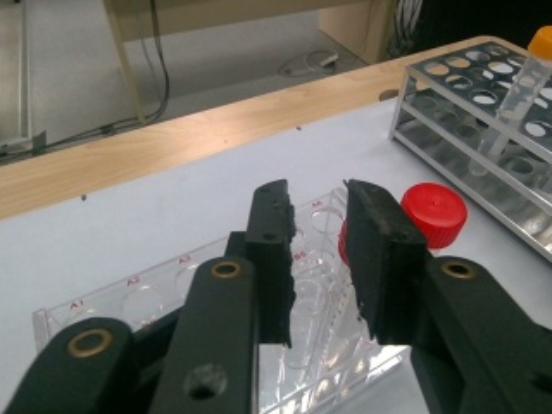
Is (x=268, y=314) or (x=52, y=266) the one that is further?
(x=52, y=266)

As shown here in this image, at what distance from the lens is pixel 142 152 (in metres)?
0.372

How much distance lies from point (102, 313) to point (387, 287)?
0.123m

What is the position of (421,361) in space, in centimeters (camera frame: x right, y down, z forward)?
(2.9, 3.1, 7.5)

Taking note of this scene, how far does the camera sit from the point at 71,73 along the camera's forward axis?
1.886 meters

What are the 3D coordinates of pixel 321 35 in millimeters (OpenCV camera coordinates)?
(271, -1013, 2202)

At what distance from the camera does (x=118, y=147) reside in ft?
1.238

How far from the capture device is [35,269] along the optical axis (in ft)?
0.831

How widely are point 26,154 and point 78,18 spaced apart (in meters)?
1.432

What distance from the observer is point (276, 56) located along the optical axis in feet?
6.602

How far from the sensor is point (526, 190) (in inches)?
9.62

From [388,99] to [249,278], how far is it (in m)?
0.415

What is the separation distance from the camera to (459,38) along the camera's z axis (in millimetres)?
1302

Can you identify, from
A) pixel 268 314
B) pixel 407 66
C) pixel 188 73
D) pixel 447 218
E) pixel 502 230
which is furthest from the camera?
pixel 188 73

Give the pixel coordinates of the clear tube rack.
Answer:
(173,302)

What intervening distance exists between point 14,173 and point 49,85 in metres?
1.772

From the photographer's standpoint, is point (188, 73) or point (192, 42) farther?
point (192, 42)

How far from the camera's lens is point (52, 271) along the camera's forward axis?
0.253 metres
